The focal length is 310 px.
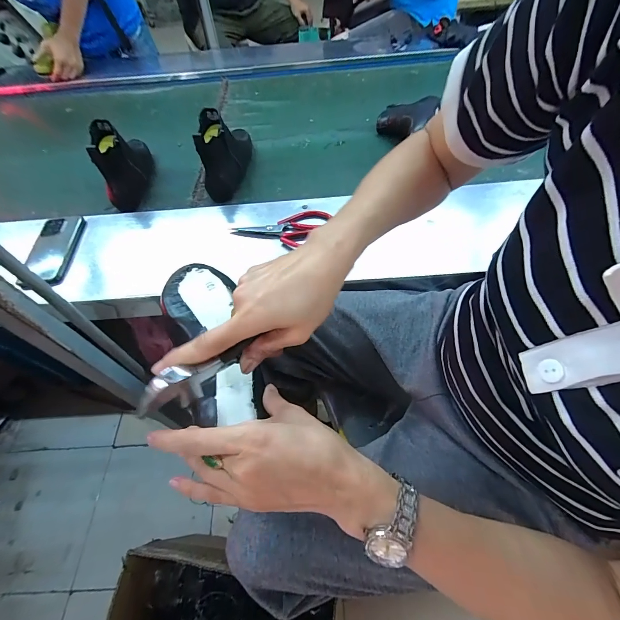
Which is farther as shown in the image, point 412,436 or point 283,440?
point 412,436

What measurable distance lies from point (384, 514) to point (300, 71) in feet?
4.246

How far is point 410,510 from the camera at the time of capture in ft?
0.670

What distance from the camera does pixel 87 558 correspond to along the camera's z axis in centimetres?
95.1

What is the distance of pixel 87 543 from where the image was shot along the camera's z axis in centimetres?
97.2

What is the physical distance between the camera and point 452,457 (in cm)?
36.6

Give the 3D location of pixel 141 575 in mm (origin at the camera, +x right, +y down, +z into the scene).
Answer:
(-374, 590, 684)

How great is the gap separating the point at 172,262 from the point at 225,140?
283 mm

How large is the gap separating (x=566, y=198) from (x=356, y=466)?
0.214 m

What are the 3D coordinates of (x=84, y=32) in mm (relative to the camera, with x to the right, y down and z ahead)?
(-814, -1004, 1111)

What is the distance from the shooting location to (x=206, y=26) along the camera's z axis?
131.8cm

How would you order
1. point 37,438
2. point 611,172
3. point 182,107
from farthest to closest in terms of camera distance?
point 37,438 → point 182,107 → point 611,172

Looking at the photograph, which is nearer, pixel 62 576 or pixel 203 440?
pixel 203 440

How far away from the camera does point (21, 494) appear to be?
1.048 metres

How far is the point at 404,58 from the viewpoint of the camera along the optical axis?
107.4cm

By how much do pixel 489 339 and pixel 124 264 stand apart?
653mm

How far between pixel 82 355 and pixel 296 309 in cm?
35.7

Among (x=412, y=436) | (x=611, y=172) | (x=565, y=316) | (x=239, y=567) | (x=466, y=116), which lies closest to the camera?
(x=611, y=172)

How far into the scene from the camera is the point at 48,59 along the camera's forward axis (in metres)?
1.096

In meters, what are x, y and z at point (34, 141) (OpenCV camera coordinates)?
(-0.798, -0.489, 0.891)

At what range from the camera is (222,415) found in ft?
0.923

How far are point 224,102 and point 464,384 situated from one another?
108.9 centimetres

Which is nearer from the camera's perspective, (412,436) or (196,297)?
(196,297)
